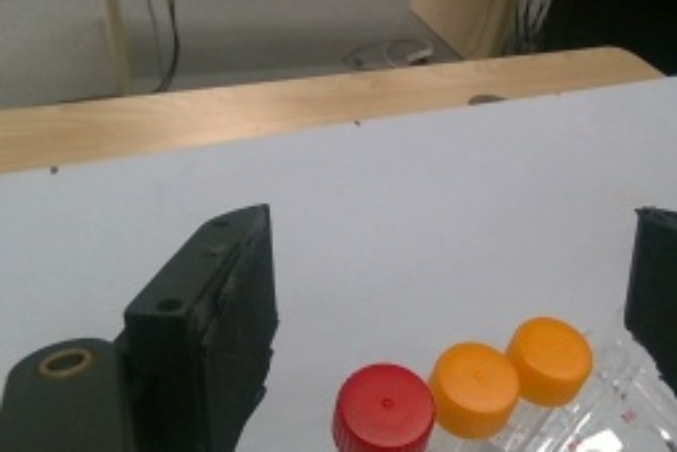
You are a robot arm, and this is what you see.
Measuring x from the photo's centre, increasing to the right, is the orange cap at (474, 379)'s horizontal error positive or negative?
Positive.
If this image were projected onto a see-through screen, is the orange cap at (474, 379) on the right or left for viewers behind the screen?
Left.
